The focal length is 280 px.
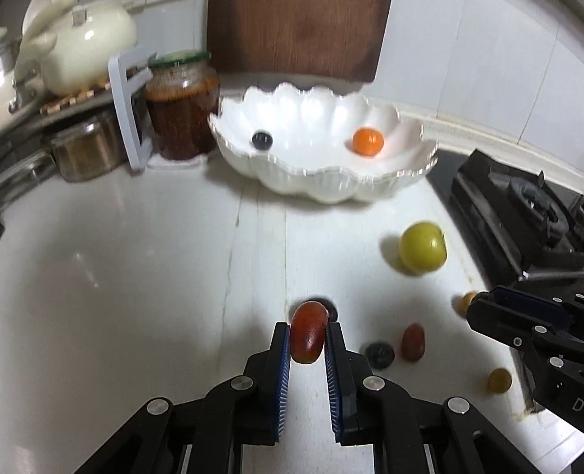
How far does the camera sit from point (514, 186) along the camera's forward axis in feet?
0.982

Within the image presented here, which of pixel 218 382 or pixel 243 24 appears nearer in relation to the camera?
pixel 218 382

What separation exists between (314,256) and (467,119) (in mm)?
478

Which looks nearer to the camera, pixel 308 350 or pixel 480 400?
pixel 308 350

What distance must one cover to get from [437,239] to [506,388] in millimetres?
145

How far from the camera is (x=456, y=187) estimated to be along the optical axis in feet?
1.178

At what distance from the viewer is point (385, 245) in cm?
26.9

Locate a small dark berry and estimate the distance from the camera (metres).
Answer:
[261, 138], 0.351 metres

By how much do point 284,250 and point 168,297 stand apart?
0.113 m

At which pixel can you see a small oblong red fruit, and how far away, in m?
(308, 331), 0.112 m

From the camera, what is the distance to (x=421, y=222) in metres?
0.231

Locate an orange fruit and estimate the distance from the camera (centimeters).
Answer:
(368, 141), 36.0 centimeters

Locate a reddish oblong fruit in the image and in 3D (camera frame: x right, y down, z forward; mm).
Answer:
(413,341), at (90, 77, 182)

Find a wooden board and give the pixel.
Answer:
(297, 12)

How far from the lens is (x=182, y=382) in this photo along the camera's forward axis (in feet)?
0.544

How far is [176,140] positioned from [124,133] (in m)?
0.073

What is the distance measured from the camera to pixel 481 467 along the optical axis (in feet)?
0.107

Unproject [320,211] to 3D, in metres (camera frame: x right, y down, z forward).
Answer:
(0.031, -0.027, 0.297)

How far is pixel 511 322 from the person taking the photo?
0.333 ft

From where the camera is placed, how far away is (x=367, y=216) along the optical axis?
29.8 cm

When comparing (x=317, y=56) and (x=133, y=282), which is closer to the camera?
(x=133, y=282)

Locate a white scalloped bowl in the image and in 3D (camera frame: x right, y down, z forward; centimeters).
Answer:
(310, 179), at (1.6, -5.1, 24.1)

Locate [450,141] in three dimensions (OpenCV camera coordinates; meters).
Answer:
(0.321, -0.204, 0.482)
